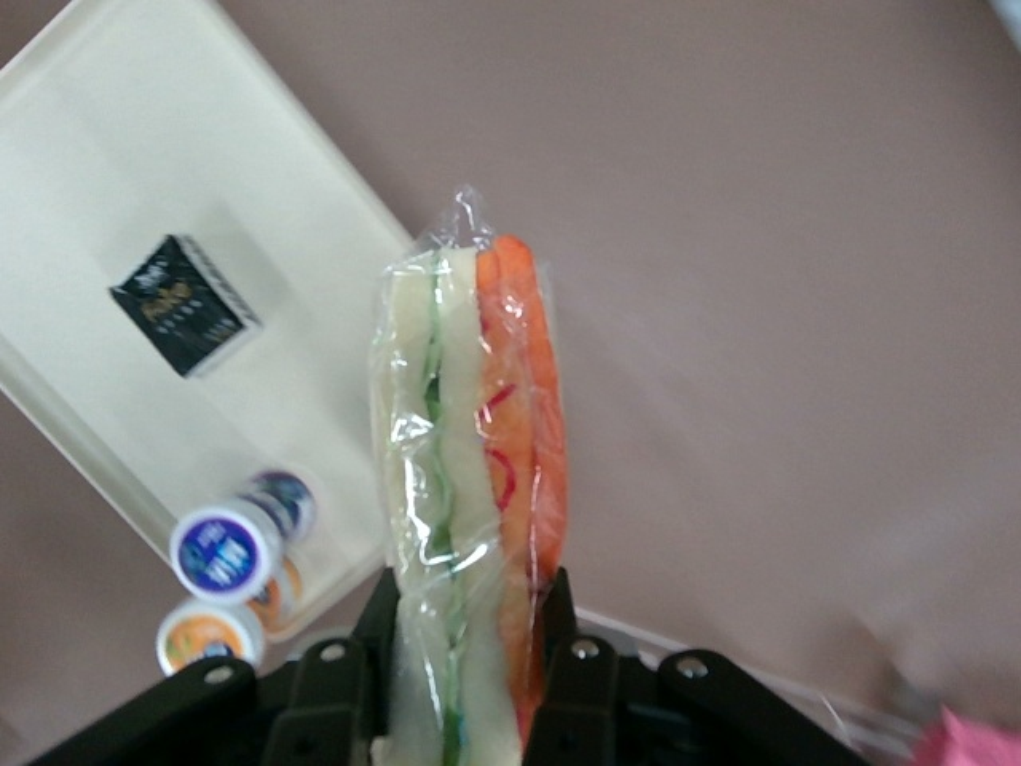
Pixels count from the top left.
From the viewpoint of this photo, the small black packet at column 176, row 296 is 37 centimeters away.
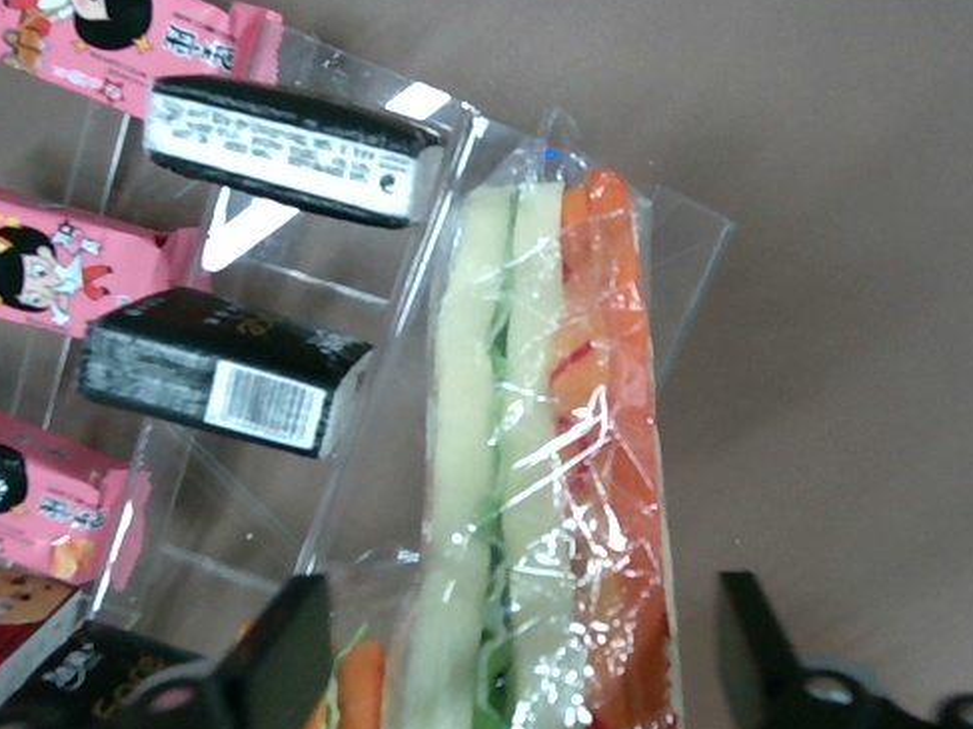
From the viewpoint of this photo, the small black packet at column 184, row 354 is 22 centimeters away.
